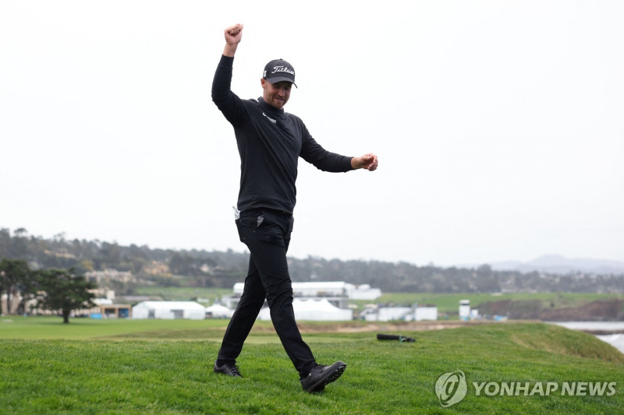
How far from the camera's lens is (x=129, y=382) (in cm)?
528

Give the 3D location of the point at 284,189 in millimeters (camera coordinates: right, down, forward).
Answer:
(-252, -167, 5742)

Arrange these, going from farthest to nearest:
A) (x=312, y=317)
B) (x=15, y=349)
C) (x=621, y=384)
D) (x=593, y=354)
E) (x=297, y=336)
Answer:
(x=312, y=317) > (x=593, y=354) > (x=621, y=384) > (x=15, y=349) > (x=297, y=336)

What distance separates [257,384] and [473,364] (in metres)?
4.91

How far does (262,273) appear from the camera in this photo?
222 inches

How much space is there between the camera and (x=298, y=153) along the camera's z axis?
6.04m

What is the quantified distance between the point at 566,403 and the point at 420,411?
7.09ft

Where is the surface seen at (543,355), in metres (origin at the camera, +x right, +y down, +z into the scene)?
(5.58, 3.57, 14.88)

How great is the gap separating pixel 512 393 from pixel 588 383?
5.83 ft

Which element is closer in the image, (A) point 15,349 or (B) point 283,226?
(B) point 283,226

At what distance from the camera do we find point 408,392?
6.46 meters

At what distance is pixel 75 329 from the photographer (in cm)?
3105

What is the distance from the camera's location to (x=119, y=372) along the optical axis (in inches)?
227

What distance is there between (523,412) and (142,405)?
3.75 metres

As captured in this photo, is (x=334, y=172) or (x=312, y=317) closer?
(x=334, y=172)

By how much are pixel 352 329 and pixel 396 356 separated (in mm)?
29839

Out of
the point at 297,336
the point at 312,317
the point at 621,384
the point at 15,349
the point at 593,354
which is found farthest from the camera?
the point at 312,317

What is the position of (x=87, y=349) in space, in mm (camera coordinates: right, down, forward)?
(-2712, 1718, 7449)

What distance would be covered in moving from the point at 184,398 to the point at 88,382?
843 millimetres

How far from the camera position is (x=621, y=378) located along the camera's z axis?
30.9 feet

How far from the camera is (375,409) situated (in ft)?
18.1

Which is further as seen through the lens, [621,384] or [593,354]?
[593,354]

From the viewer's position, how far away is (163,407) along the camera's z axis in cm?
475
